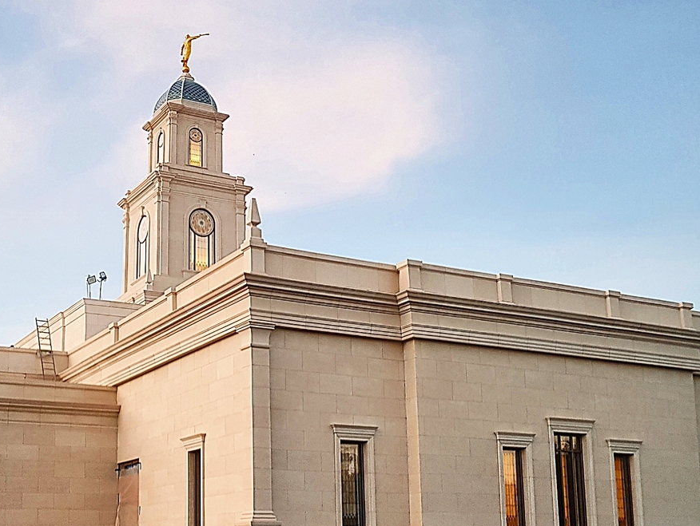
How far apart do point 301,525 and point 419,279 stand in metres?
8.35

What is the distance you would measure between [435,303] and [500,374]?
3.26 m

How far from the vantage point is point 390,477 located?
32.4 m

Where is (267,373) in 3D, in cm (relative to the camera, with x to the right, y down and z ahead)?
(-228, 305, 3055)

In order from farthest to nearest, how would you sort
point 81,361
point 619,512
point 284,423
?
point 81,361 > point 619,512 > point 284,423

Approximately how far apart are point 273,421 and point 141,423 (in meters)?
8.23

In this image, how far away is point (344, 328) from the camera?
32.4m

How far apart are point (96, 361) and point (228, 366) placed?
1178cm

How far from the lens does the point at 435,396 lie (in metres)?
33.2

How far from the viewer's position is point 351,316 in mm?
32677

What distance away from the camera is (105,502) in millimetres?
37867

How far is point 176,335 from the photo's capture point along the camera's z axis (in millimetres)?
35342

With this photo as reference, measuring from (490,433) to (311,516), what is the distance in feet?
21.5

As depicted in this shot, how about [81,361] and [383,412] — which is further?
[81,361]

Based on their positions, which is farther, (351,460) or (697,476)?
(697,476)

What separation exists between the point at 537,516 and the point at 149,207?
81.7 ft

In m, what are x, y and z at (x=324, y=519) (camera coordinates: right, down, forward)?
(-0.70, 7.19, 30.91)

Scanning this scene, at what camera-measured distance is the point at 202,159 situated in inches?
2060

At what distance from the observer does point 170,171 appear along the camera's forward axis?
50596 millimetres

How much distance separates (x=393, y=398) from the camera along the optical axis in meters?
33.1

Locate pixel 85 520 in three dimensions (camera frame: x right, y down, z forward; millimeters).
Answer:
(-9075, 8896, 37289)

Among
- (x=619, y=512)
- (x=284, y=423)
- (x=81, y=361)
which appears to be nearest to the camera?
(x=284, y=423)

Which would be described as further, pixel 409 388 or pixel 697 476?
pixel 697 476
